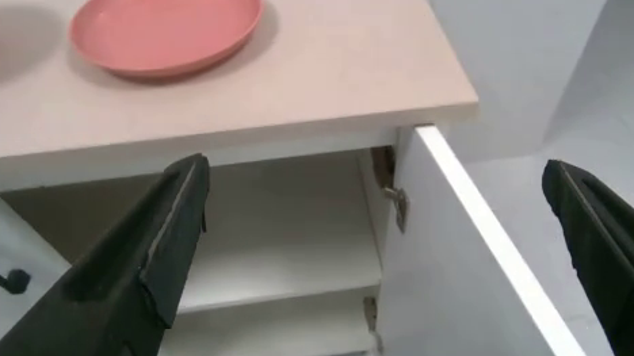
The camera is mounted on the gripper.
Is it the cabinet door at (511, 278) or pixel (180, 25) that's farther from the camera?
Pixel (180, 25).
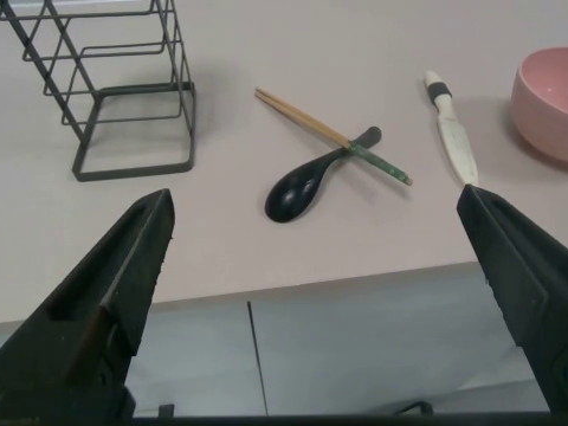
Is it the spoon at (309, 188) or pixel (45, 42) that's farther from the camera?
Pixel (45, 42).
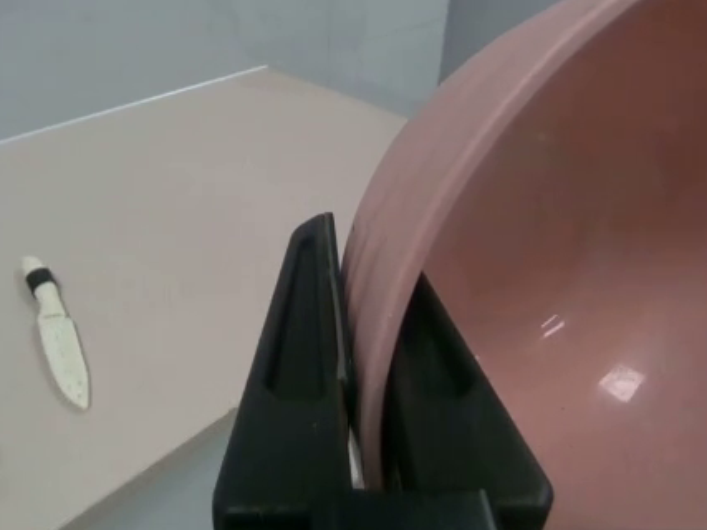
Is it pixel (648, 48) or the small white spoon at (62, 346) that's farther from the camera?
The small white spoon at (62, 346).
